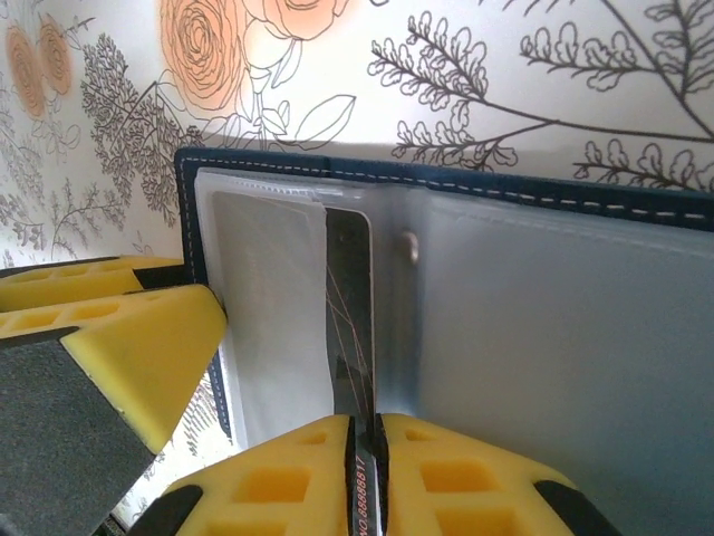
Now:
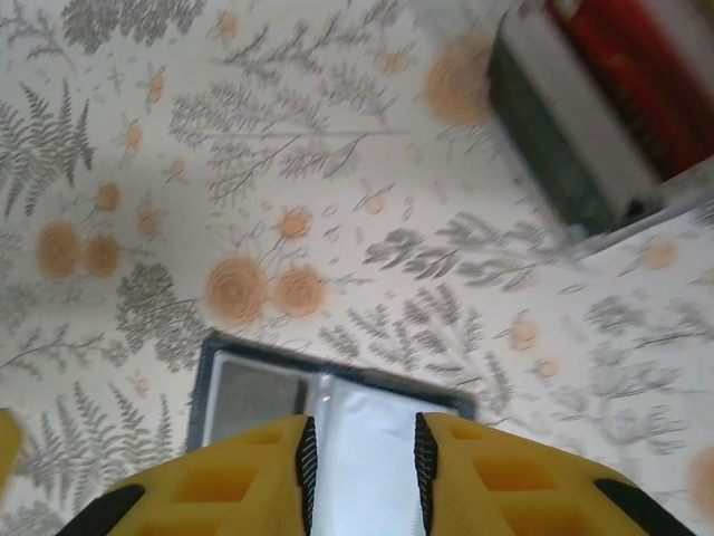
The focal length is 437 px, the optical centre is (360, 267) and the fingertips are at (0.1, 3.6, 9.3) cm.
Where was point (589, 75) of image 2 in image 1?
out of view
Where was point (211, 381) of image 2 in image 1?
[203, 235]
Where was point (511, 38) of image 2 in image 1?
out of view
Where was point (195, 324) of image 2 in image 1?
[170, 130]
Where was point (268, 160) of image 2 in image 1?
out of view
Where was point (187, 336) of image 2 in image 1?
[168, 157]
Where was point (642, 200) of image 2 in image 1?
out of view
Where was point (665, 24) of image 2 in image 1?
out of view
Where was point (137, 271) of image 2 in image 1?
[89, 64]
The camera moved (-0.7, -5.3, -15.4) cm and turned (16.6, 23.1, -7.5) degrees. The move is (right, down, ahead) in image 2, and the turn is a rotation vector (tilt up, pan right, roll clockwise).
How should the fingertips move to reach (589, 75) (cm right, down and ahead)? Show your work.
Match in image 1: out of view, so can't triangulate
Depth by eye: about 15.6 cm
Right of the camera = (x - centre x) * depth / focal length = (589 - 360) * 15.6 / 437 = 8.2 cm
Down from the camera = (y - centre y) * depth / focal length = (75 - 267) * 15.6 / 437 = -6.9 cm
Offset = (right, down, depth) - fingertips = (8.2, -6.9, 15.6) - (0.1, 3.6, 9.3) = (8.1, -10.5, 6.3) cm
Between the fingers? no
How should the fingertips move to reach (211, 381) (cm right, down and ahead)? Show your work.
Match in image 1: (203, 235)
Lens distortion: small
Without the rotation = (203, 235) rotated by (-16.6, -23.1, 7.5) degrees = (-53, 333)
Disparity in x = -53 - 211 = -264 px
Pixels from centre = -53 - 360 = -413 px
Depth = (focal length * move right - pixels from centre * move ahead) / disparity = (437 * (-0.7) - (-413) * (-15.4)) / (-264) = (-305.9 - 6360.2) / (-264) = -6666.1 / (-264) = 25.3 cm
Right of the camera = (x - centre x) * depth / focal length = (211 - 360) * 25.3 / 437 = -8.6 cm
Down from the camera = (y - centre y) * depth / focal length = (381 - 267) * 25.3 / 437 = 6.6 cm
Offset = (right, down, depth) - fingertips = (-8.6, 6.6, 25.3) - (0.1, 3.6, 9.3) = (-8.7, 3.0, 16.0) cm
Between the fingers? no
